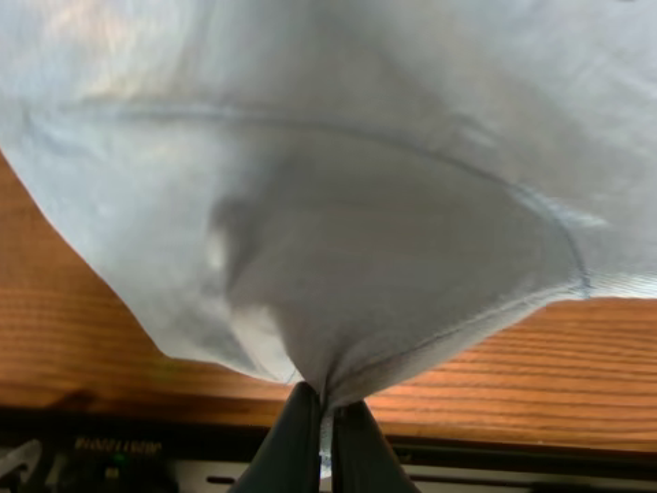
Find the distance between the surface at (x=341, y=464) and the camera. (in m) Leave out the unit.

0.064

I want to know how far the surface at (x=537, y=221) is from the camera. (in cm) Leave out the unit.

19.6

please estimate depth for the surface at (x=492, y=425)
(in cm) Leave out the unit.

25.5

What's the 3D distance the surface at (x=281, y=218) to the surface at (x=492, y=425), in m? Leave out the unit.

0.174

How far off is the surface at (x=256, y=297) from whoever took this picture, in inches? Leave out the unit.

8.1

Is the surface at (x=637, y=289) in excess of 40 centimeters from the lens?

no

